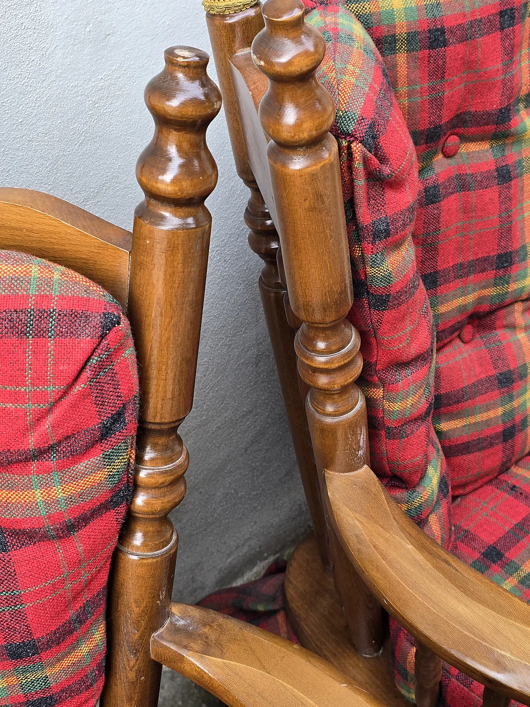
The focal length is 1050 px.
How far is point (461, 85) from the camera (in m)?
0.920
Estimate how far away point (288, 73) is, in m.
0.706
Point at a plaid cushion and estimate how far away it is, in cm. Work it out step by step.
Pixel: (257, 601)
Opposite edges: (201, 600), (283, 602)
Size in the image = √((283 − 201)² + (602 − 600)²) = 82 px
True size ≈ 10.0 cm
Distance = focal length × true size / size in the image = 1050 × 10.0 / 82 = 128.0 cm
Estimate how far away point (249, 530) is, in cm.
141.3
